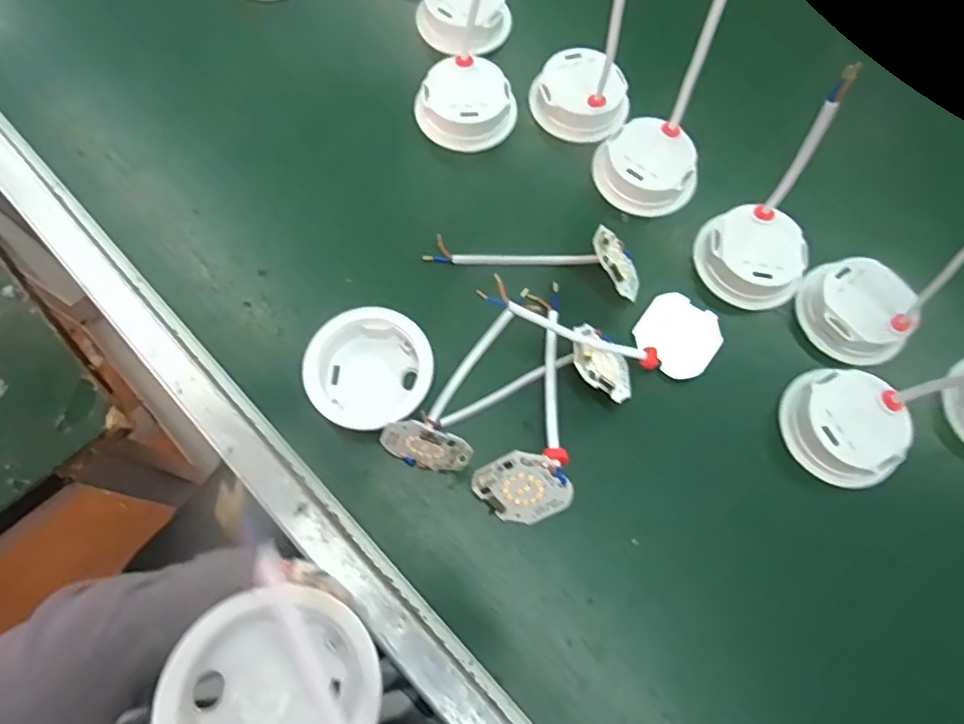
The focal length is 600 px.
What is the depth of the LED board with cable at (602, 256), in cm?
38.2
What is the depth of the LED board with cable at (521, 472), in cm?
34.4
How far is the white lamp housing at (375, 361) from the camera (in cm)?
35.6
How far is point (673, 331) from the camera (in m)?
0.341
